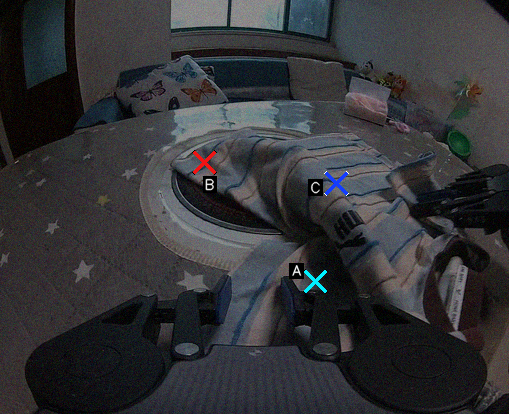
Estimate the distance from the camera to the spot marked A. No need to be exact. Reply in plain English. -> Measured from the camera, the spot marked A is 180 millimeters away.
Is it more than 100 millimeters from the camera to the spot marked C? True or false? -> true
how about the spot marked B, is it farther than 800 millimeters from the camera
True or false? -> false
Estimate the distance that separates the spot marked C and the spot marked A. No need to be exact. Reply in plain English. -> Taking depth into account, the spot marked C and the spot marked A are 82 millimeters apart.
